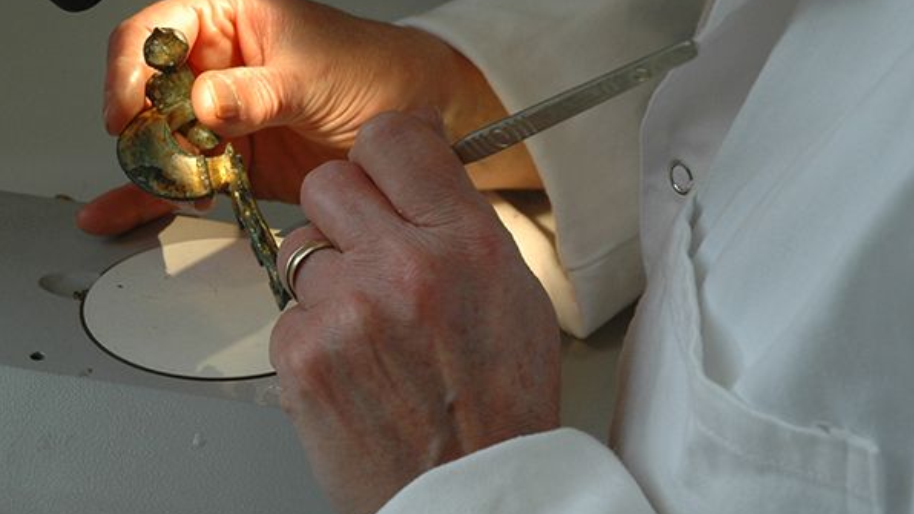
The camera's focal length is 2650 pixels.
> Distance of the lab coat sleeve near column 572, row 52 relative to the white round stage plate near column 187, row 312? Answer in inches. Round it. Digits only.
9
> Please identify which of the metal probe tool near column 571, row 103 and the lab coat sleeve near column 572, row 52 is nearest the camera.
metal probe tool
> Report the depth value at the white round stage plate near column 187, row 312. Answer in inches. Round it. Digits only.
42
